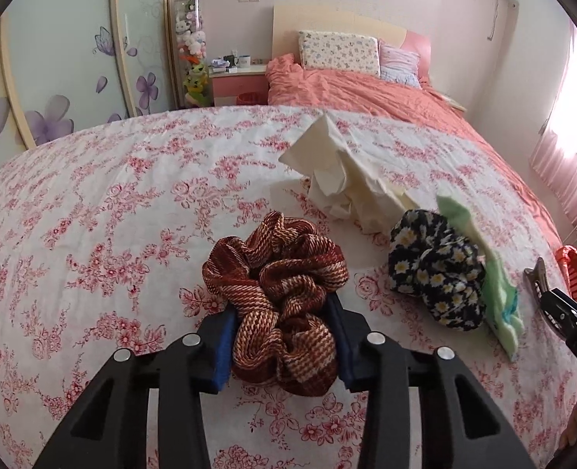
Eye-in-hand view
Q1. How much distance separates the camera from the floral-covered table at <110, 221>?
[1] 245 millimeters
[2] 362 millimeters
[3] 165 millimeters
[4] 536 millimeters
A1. [3]

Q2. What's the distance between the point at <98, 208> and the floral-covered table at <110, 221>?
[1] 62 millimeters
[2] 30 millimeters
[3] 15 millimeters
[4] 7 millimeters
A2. [2]

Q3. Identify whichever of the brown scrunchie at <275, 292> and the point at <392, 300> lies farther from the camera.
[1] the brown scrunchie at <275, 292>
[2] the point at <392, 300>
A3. [2]

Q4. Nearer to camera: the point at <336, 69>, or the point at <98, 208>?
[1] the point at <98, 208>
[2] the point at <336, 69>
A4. [1]

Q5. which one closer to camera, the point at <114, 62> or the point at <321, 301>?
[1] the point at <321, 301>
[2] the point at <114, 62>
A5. [1]

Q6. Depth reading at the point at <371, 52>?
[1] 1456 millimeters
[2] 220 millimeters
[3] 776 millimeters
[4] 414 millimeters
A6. [1]

